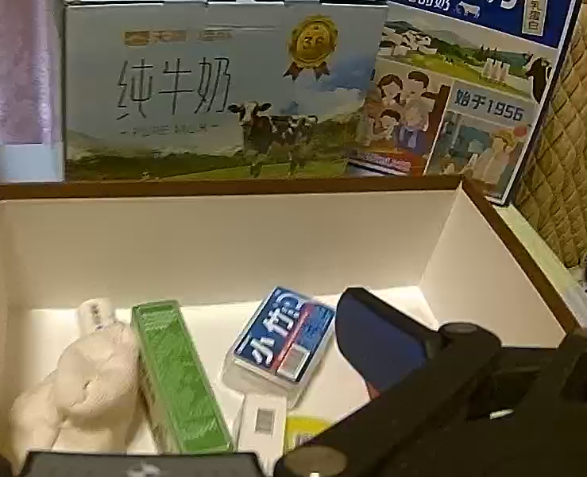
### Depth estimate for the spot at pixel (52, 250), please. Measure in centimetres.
It's 37.0 cm away.

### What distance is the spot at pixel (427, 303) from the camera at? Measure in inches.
The spot at pixel (427, 303) sits about 19.6 in away.

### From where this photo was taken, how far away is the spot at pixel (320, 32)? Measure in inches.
18.2 in, roughly.

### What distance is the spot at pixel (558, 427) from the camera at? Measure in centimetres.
Around 7.2 cm.

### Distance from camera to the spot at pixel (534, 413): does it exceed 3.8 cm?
Yes.

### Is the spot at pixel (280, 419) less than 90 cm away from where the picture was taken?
Yes.

